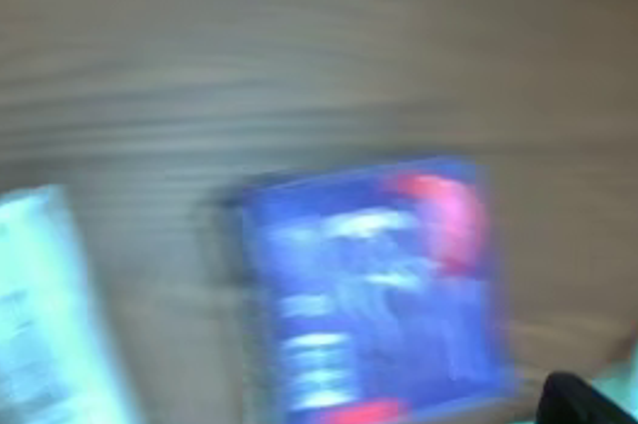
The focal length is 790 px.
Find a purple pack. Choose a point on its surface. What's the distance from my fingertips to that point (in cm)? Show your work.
Where the fingertips would meet: pixel (238, 416), depth: about 9.5 cm
Purple pack: pixel (369, 236), depth: about 38.3 cm
Forward = object depth - fingertip depth = 38.3 - 9.5 = 28.8 cm
Right of the fingertips: about 6.1 cm
Down from the fingertips: about 1.4 cm
Distance = sqrt(forward^2 + right^2 + down^2) = sqrt(28.8^2 + 6.1^2 + 1.4^2) = 29.5 cm
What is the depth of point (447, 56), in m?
0.476
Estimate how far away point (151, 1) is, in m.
0.441
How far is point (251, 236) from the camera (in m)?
0.383
